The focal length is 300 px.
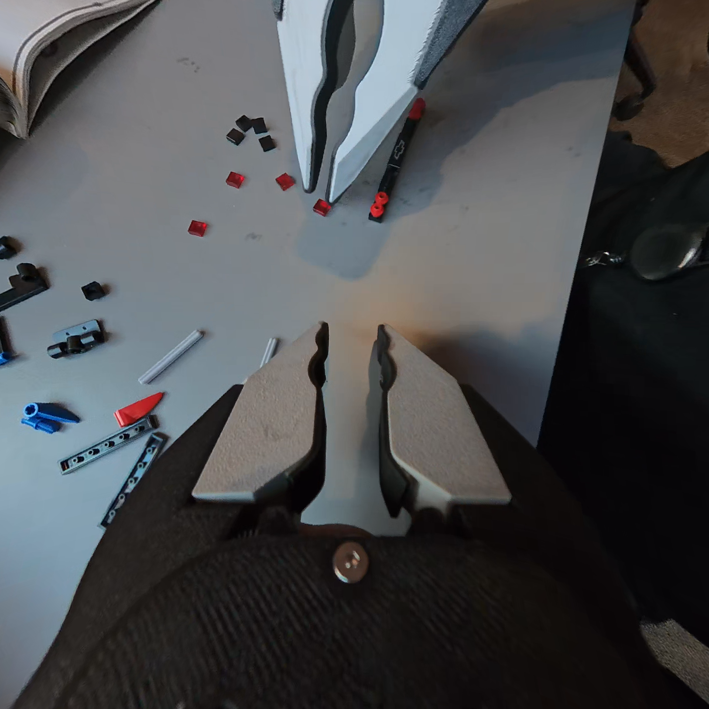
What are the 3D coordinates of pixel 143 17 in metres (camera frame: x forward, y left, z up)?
(0.209, 0.148, 0.236)

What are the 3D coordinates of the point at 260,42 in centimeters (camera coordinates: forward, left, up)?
(20.5, 6.5, 21.5)

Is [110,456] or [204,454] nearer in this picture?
[204,454]

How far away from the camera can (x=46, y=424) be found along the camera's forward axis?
150mm

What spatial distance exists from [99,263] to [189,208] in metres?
0.060

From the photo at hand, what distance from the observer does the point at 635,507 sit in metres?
0.177

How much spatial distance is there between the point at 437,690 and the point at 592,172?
0.255m

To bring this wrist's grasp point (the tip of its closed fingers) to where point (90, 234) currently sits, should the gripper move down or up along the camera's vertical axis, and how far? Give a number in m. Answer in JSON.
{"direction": "up", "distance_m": 0.056}

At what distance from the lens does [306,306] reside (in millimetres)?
168

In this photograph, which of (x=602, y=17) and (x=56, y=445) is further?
(x=602, y=17)

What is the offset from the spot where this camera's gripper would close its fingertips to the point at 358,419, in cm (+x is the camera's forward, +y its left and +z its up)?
(0.4, -0.2, -4.9)

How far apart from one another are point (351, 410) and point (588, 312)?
0.152 metres

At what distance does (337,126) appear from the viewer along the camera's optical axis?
0.194 meters

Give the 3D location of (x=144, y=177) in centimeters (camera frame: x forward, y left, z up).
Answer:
(18.4, 13.0, 10.9)

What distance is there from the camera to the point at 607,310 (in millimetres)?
169

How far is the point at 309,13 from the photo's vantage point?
11.8cm

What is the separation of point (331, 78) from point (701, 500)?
26.1cm

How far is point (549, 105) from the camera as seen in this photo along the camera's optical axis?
0.195 m

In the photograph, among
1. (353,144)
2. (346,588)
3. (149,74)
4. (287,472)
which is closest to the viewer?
(346,588)

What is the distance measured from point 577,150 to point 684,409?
163 millimetres

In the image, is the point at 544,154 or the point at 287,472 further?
the point at 544,154

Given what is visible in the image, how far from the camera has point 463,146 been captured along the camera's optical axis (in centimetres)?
18.9

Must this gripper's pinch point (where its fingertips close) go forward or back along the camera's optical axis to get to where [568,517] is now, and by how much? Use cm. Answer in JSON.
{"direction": "back", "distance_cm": 9.2}

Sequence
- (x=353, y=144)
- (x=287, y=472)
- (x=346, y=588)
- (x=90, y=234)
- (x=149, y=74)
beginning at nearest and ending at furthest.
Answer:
(x=346, y=588), (x=287, y=472), (x=353, y=144), (x=90, y=234), (x=149, y=74)

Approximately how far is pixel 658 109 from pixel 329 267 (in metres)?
1.552

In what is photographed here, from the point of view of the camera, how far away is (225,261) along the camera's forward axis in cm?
17.4

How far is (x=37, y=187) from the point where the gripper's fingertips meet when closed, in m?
0.214
